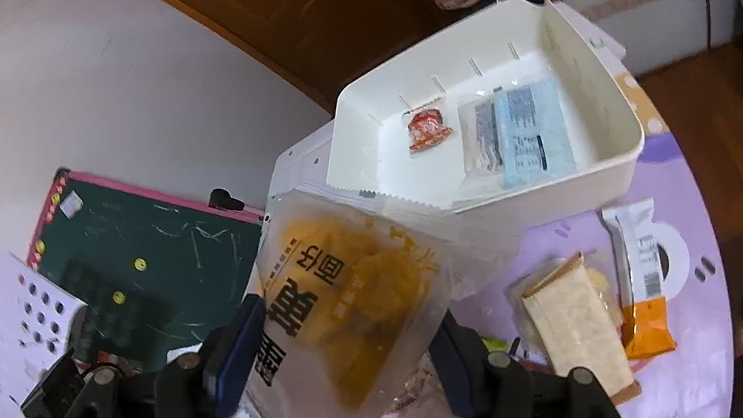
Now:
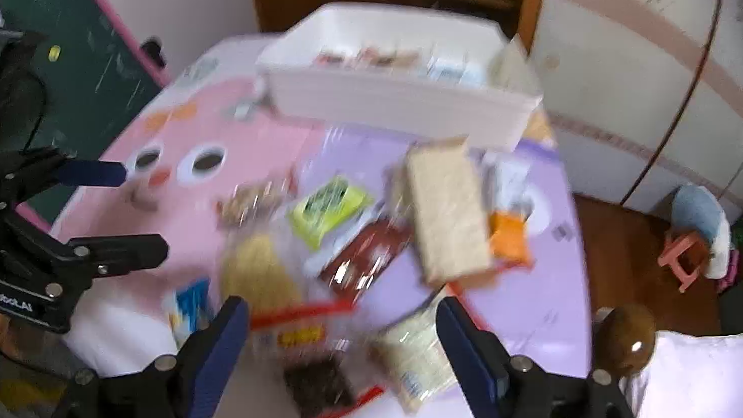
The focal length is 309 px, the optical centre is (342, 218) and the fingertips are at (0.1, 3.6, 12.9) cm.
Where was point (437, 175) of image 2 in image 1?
[562, 314]
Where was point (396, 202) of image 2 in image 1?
[532, 344]
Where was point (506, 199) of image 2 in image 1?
[641, 281]
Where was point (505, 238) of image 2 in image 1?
[645, 338]
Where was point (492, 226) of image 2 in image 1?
[629, 328]
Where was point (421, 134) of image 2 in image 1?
[531, 226]
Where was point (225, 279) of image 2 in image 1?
out of view
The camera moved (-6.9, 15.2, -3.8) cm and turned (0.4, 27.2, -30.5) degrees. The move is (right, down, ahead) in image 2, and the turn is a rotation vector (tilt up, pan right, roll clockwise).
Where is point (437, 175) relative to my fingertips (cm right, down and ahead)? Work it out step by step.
Same point in image 1: (562, 314)
Lens distortion: too large to triangulate
Estimated depth: about 24.6 cm
Right of the camera: about 7.9 cm
Down from the camera: about -3.6 cm
Offset = (right, down, depth) - fingertips = (7.9, -3.6, 24.6) - (0.1, 3.6, 12.9) = (7.8, -7.2, 11.7) cm
Would the fingertips close on that exact spot? no
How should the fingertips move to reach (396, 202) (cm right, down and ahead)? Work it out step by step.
Same point in image 1: (532, 344)
Lens distortion: too large to triangulate
Estimated depth: about 26.9 cm
Right of the camera = (x - centre x) * depth / focal length = (396 - 342) * 26.9 / 309 = 4.7 cm
Down from the camera = (y - centre y) * depth / focal length = (202 - 218) * 26.9 / 309 = -1.4 cm
Offset = (right, down, depth) - fingertips = (4.7, -1.4, 26.9) - (0.1, 3.6, 12.9) = (4.6, -5.0, 14.0) cm
Would the fingertips close on that exact spot? no
